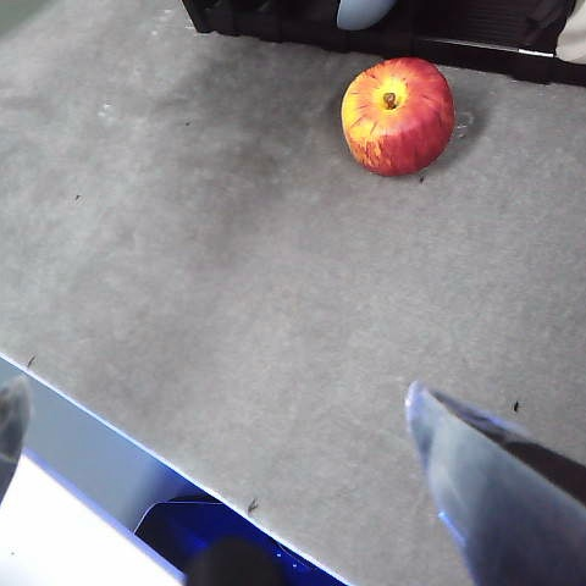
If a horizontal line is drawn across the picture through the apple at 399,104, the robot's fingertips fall below it.
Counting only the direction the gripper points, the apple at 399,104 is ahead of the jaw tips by 0.248 m.
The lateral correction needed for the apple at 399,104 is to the right.
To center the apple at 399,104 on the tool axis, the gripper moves 0.111 m to the right and 0.057 m up.
